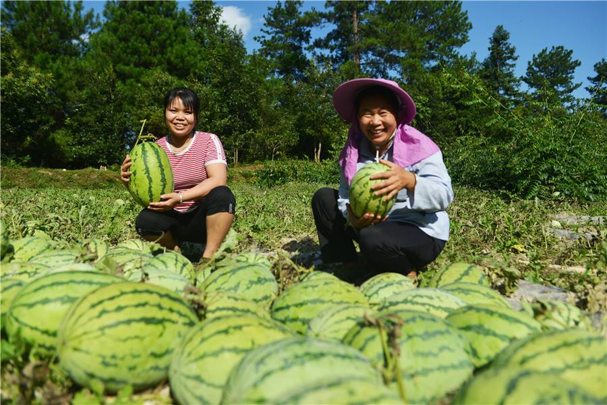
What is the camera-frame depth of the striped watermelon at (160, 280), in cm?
204.3
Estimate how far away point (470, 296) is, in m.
2.06
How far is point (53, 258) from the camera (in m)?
2.33
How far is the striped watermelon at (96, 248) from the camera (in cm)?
281.6
